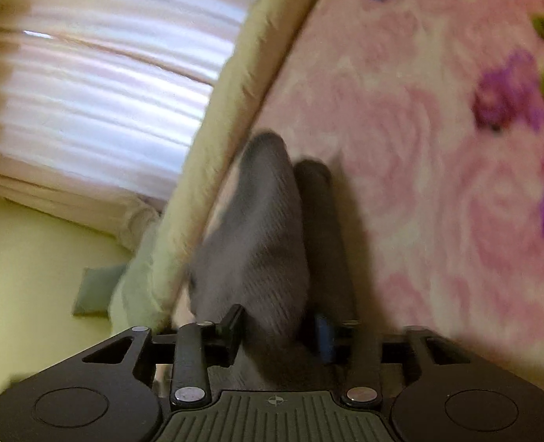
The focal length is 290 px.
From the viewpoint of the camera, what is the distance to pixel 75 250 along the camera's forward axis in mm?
1897

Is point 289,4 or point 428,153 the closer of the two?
point 428,153

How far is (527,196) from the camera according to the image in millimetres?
99

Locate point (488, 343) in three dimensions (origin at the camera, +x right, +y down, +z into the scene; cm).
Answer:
(9.7, 5.3, 9.7)

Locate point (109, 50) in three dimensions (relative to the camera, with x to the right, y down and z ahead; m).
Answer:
(-1.030, -1.109, 1.441)

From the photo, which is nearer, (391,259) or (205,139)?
(391,259)

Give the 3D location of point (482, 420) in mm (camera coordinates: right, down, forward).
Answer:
(43, 40, 38)

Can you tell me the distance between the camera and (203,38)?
1519 millimetres

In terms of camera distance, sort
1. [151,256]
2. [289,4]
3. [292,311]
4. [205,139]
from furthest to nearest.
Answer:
[151,256] → [205,139] → [289,4] → [292,311]

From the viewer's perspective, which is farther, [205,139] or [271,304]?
[205,139]

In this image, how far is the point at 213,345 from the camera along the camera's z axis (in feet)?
0.298

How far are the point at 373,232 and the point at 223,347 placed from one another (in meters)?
0.144

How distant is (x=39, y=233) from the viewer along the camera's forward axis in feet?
5.905

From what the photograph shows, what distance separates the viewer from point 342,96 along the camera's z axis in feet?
1.018

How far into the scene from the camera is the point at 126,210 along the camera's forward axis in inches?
80.46

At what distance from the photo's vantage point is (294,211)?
18.3cm

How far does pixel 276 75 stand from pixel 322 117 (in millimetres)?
376

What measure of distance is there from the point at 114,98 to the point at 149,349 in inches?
79.90

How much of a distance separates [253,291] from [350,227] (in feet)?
0.358

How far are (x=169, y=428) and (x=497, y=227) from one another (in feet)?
0.493

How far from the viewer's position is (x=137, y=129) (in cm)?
177.0

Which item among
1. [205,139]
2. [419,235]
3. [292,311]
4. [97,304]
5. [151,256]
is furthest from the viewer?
[97,304]

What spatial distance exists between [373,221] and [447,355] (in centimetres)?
14.1
